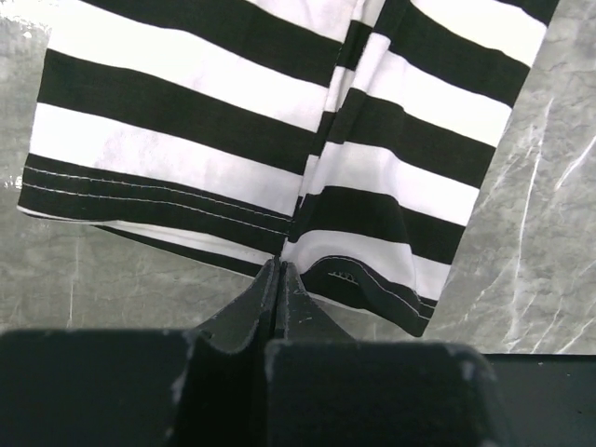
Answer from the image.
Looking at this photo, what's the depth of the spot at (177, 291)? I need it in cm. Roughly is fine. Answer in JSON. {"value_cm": 17}
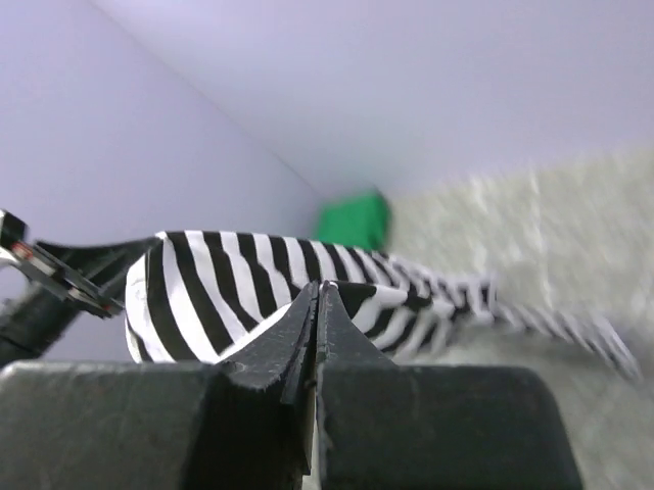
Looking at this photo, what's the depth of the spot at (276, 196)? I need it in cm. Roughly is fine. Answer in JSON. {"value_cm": 107}
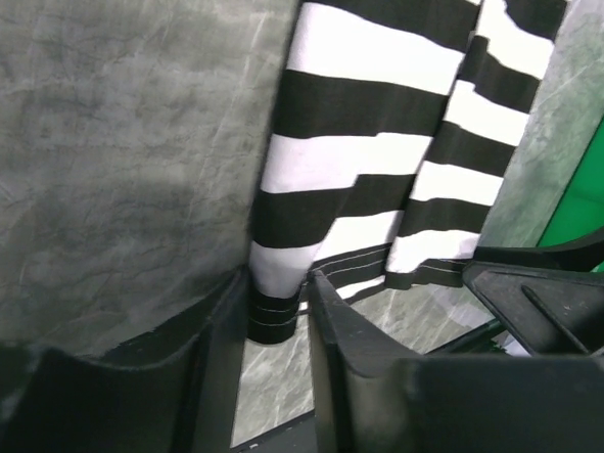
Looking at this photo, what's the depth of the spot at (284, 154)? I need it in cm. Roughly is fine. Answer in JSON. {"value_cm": 13}
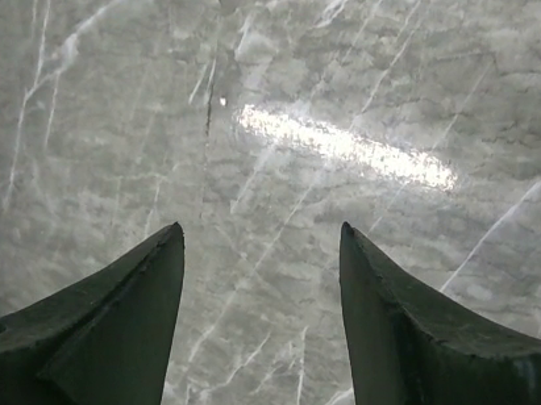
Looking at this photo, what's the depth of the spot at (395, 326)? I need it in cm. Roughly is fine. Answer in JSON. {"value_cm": 8}
